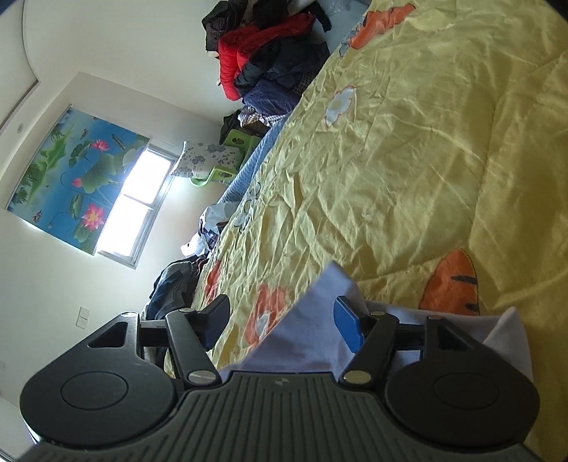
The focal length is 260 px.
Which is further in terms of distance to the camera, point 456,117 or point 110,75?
point 110,75

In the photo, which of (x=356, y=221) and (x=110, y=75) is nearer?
(x=356, y=221)

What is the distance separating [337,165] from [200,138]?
2.597 metres

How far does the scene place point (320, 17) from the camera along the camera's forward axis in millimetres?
1006

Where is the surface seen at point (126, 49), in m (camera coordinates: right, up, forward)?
(-1.481, 1.812, 1.735)

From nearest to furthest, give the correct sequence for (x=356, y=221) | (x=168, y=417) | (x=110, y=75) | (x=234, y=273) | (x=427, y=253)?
(x=168, y=417), (x=427, y=253), (x=356, y=221), (x=234, y=273), (x=110, y=75)

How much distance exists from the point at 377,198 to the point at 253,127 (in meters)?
2.365

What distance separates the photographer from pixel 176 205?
7.469 feet

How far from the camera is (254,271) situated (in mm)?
370

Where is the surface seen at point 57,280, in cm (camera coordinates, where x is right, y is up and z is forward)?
(-188.5, -36.5, 163.3)

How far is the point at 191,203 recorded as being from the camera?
2339mm

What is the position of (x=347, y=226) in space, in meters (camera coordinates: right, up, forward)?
(0.053, 0.009, 0.207)

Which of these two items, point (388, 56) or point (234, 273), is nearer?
point (388, 56)

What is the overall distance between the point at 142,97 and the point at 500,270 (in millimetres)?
3116

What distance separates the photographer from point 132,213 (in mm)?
2100

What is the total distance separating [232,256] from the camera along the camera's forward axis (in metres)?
0.505

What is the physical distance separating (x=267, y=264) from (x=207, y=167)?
189.4cm

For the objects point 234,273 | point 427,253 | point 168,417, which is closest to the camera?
point 168,417

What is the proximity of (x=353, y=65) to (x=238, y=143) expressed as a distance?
2.038 metres

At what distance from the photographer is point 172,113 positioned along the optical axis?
2.422 metres

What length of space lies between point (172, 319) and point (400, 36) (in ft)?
1.120

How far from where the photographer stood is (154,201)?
2210mm

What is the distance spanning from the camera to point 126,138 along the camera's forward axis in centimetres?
214.9
